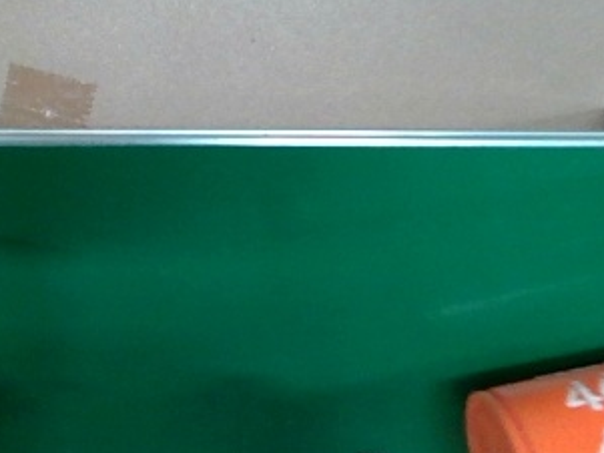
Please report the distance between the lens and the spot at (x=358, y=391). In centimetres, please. 21.1 centimetres or so.
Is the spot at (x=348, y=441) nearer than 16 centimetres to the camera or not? no
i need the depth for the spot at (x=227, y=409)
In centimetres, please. 20.6 centimetres or so.
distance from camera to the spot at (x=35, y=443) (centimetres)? Estimated at 19.9 centimetres.
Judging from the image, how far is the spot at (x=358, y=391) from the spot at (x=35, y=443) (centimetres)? Around 8.6 centimetres, point to point.
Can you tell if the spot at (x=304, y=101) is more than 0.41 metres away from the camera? no
